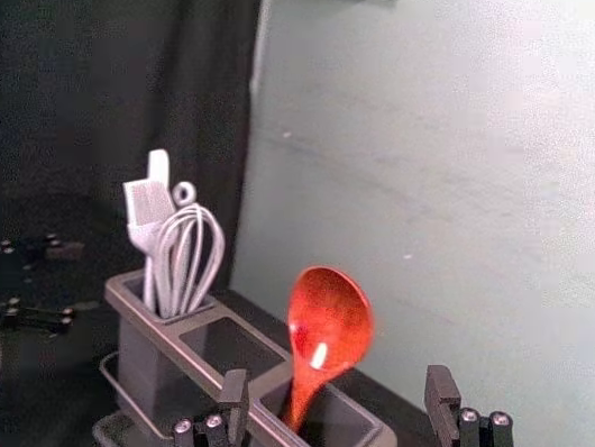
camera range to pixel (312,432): 28.2 centimetres
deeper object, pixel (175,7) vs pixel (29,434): pixel (175,7)
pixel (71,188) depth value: 86.5 centimetres
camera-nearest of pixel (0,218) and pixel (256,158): pixel (0,218)
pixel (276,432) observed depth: 24.5 centimetres
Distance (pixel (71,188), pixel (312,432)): 76.4 centimetres
